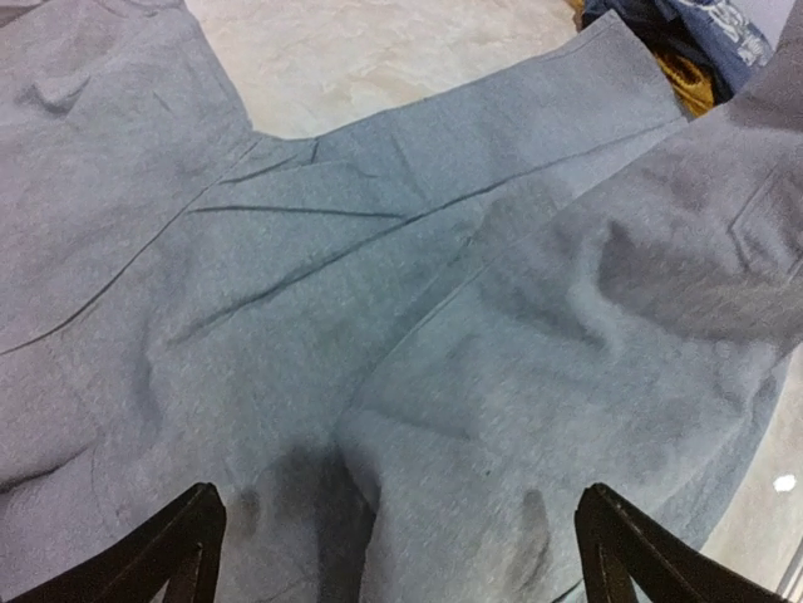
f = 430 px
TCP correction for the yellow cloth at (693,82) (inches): right: 11.2, then up: 5.7
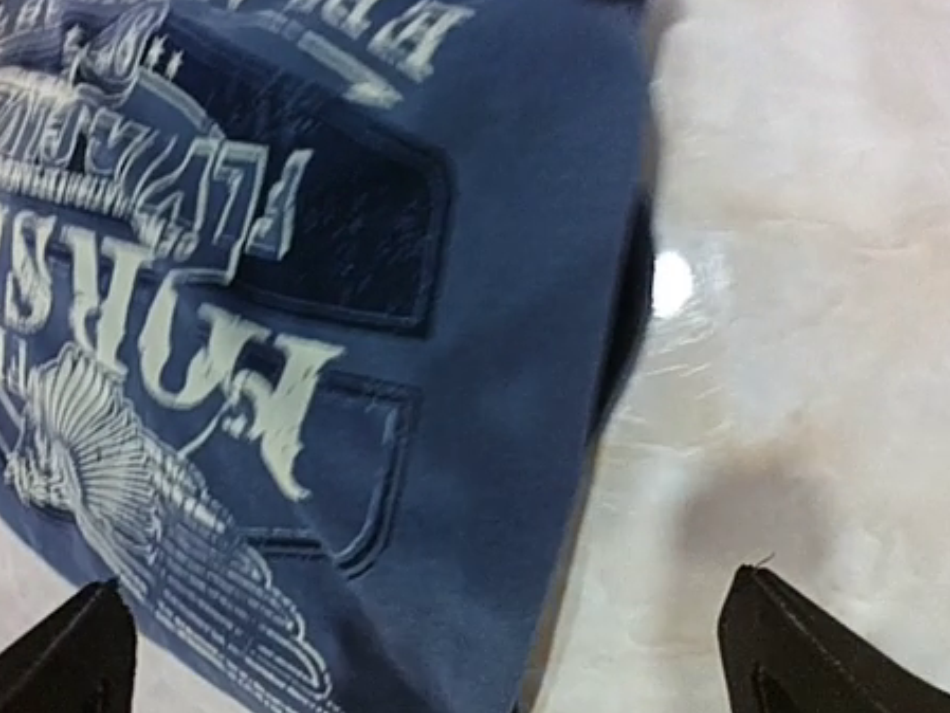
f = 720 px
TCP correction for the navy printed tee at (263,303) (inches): left: 1.5, then up: 0.2
